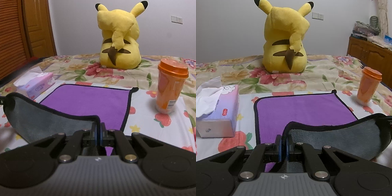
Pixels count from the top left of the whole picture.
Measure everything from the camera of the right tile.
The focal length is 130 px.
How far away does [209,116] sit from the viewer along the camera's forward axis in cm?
21.5

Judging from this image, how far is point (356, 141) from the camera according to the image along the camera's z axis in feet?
0.672

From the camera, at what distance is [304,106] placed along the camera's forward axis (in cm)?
37.3

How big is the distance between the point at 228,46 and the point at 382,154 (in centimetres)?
167.1

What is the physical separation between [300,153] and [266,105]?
0.916ft

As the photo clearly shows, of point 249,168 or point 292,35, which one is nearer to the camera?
point 249,168

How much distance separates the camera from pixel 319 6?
52.89 inches

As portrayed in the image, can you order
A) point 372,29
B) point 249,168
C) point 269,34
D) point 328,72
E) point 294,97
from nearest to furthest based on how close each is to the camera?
1. point 249,168
2. point 294,97
3. point 269,34
4. point 328,72
5. point 372,29

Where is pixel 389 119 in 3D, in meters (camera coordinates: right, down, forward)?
(0.210, 0.041, 0.215)

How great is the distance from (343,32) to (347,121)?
1783 mm

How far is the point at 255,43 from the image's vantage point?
1.404 m

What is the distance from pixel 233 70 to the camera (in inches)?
25.27

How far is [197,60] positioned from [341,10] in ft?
6.873

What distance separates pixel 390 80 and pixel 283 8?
133.5cm

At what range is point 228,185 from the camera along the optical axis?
0.139 ft

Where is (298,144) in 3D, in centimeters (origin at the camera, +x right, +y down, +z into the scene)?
(0.4, 4.0, 10.4)

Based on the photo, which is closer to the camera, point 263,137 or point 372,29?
point 263,137

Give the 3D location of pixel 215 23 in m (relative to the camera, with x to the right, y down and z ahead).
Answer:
(-0.902, -0.911, 1.094)

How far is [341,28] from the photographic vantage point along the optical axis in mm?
1589

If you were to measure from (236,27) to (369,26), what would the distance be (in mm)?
1724

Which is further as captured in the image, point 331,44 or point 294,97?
point 331,44

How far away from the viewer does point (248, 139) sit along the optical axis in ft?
0.823

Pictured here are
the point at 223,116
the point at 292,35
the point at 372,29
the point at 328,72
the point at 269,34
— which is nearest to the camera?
the point at 223,116
